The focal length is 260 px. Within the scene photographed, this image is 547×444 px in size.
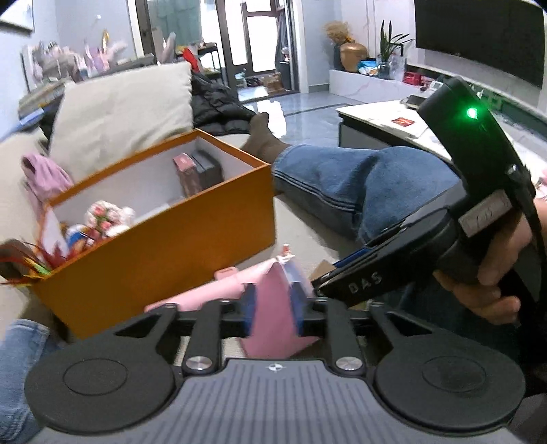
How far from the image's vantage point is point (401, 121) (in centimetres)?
71.5

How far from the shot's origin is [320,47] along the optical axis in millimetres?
2407

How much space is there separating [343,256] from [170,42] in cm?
174.5

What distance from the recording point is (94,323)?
225 millimetres

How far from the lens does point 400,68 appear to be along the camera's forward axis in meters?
1.907

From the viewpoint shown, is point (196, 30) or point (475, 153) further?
point (196, 30)

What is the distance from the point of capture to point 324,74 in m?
2.647

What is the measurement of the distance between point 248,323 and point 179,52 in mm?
2115

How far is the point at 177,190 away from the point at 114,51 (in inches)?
86.21

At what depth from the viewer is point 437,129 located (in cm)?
9.9

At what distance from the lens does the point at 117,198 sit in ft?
1.230

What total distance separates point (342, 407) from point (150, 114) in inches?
27.10

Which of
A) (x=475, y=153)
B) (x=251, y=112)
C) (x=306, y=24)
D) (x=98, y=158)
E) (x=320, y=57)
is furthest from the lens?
(x=320, y=57)

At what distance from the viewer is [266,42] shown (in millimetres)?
3250

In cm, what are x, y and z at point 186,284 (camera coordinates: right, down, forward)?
(-10.6, 6.7, 28.8)

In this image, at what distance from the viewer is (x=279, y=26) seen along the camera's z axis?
3001 mm

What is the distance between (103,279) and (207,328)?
0.202 meters

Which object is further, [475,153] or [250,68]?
[250,68]

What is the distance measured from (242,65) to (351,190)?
13.212 feet

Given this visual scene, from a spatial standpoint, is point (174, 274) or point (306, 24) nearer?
point (174, 274)

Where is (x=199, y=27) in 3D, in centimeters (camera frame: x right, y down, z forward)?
(-93.2, -250.0, 232.9)

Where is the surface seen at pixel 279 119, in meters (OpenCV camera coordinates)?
(0.042, -0.944, 2.076)

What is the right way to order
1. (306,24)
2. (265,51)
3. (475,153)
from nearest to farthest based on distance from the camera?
(475,153)
(306,24)
(265,51)
